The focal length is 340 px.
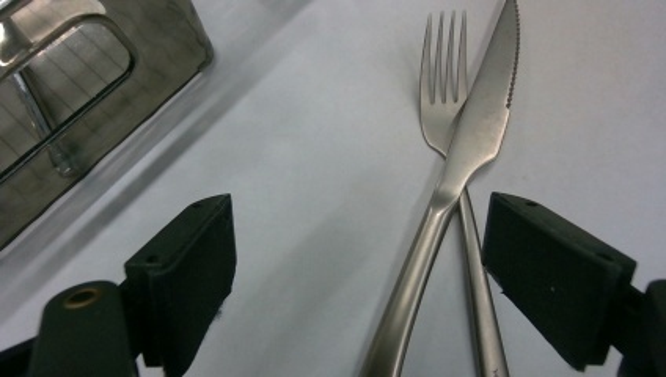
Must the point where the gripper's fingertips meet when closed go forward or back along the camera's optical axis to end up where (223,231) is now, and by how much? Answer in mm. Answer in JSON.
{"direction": "back", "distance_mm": 25}

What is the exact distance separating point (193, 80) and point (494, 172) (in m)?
0.153

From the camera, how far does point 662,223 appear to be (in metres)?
0.157

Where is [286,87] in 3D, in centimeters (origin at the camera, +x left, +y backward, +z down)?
(2.3, -17.0, -5.1)

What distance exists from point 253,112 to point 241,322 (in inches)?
3.81

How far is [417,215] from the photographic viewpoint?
15.6 cm

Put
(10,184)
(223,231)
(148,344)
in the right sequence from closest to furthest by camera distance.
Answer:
(148,344)
(223,231)
(10,184)

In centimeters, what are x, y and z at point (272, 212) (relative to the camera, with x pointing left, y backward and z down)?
(2.7, -15.5, 1.1)

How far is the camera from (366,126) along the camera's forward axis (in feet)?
0.544

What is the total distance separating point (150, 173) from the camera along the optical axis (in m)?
0.158

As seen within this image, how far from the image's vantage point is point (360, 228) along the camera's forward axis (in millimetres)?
154

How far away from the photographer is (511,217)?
0.086m

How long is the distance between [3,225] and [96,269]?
3.8 centimetres

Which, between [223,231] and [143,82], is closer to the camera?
[223,231]

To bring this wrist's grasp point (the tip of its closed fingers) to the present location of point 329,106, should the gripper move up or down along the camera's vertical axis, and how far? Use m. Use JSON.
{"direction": "up", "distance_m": 0.048}

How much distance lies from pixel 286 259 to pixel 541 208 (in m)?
0.101

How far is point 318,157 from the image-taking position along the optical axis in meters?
0.161

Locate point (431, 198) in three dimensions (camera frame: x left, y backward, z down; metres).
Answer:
(-0.045, -0.156, 0.004)

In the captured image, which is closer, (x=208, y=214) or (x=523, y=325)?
(x=208, y=214)

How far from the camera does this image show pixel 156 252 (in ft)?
0.218

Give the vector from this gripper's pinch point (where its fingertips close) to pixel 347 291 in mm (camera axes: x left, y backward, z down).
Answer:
(3, -34, 37)

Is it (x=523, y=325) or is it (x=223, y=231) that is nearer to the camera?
(x=223, y=231)

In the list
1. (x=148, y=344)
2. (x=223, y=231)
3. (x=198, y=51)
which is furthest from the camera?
(x=198, y=51)

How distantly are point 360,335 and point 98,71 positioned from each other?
17.7 cm

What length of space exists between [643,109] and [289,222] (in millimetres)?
184

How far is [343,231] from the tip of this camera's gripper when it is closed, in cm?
4.2

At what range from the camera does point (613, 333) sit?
0.065m
